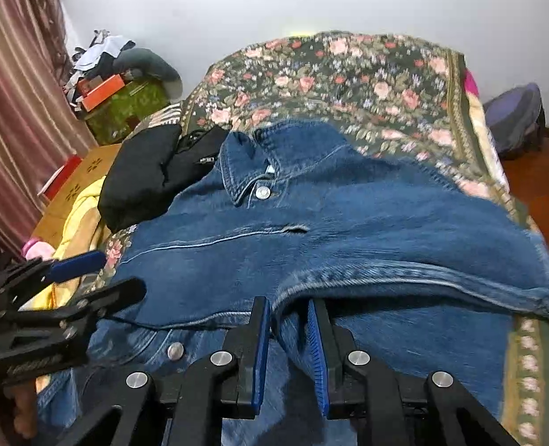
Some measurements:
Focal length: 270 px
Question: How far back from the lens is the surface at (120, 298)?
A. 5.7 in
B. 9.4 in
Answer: A.

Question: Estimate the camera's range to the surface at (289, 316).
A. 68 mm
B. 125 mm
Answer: B.

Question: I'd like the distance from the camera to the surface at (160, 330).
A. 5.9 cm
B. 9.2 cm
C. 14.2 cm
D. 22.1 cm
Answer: D.

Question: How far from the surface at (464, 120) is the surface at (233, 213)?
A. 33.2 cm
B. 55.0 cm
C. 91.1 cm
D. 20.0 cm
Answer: B.

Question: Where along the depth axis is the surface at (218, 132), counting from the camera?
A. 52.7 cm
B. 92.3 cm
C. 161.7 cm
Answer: A.

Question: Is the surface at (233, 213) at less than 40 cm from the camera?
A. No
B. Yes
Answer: B.

